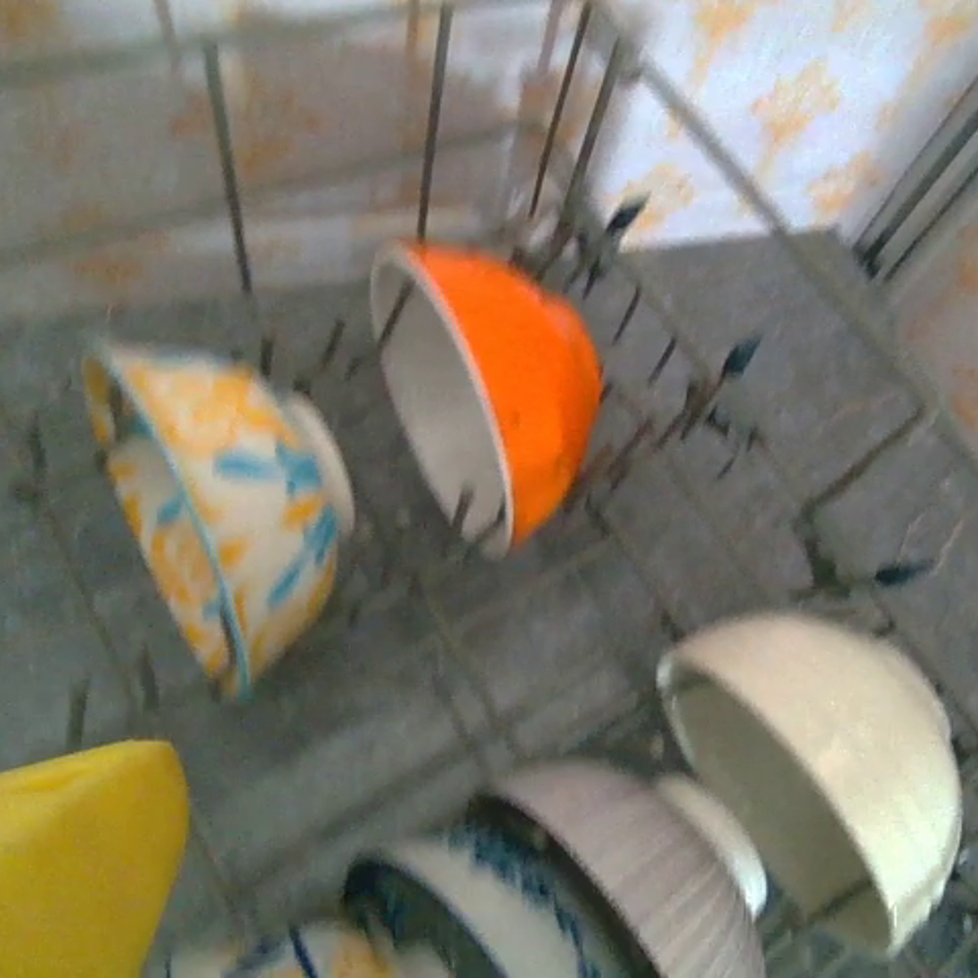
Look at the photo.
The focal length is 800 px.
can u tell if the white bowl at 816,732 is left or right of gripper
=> Right for the white bowl at 816,732.
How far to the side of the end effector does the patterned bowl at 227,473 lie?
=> Should be 0.098 metres to the left.
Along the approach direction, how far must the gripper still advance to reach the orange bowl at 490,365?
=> 0.166 metres from the fingertips.
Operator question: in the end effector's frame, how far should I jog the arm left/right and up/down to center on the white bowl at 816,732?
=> It's 0.064 metres to the right and 0.087 metres down.
